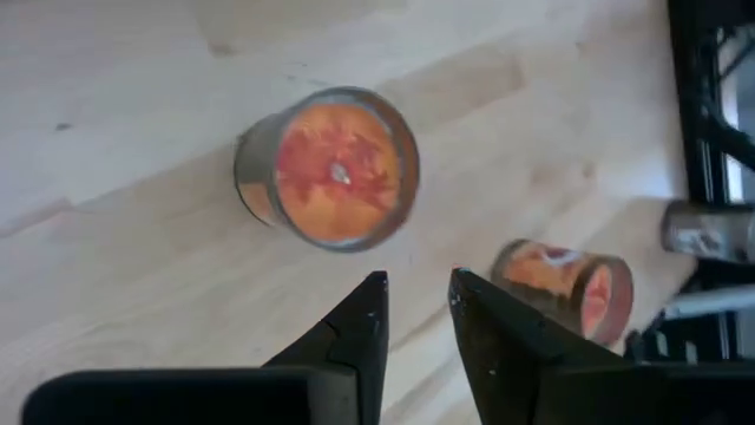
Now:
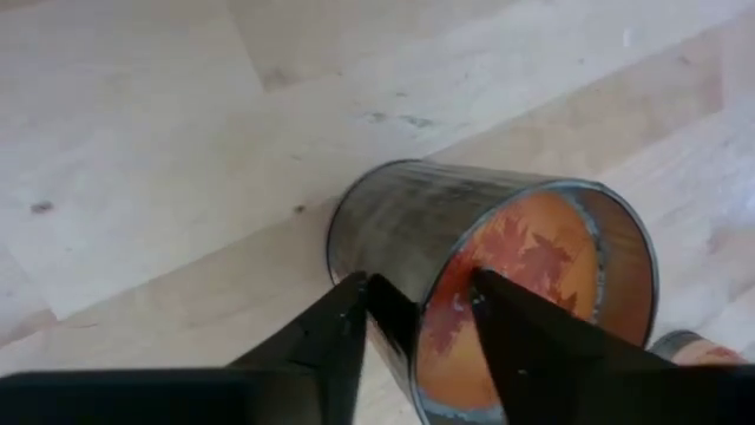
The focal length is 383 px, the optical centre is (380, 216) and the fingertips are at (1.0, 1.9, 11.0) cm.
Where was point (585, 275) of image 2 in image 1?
[390, 160]
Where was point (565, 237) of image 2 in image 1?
[374, 136]
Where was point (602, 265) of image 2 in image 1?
[398, 153]
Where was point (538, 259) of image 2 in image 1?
[359, 148]
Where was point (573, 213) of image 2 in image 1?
[376, 121]
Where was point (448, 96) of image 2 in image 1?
[338, 67]
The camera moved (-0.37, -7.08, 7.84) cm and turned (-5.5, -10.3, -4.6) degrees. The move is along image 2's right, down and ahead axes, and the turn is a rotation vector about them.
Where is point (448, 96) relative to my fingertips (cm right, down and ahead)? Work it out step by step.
Match in image 1: (338, 67)
Lens distortion: small
Corrected for the turn = (338, 67) rotated by (5.5, 10.3, 4.6) degrees = (421, 23)
Parallax in y = 23 - 96 = -73 px
Pixels from centre = 23 - 216 = -193 px
Depth = (focal length × move down - pixels from centre × move ahead) / parallax = (383 × (-7.08) - (-193) × 7.84) / (-73) = (-2711.64 - (-1513.12)) / (-73) = -1198.52 / (-73) = 16.4 cm
Right of the camera = (x - centre x) × depth / focal length = (448 - 380) × 16.4 / 383 = 2.9 cm
Down from the camera = (y - centre y) × depth / focal length = (96 - 216) × 16.4 / 383 = -5.1 cm
Offset = (right, down, depth) - fingertips = (2.9, -5.1, 16.4) - (1.0, 1.9, 11.0) = (1.9, -7.0, 5.4) cm
Between the fingers? no
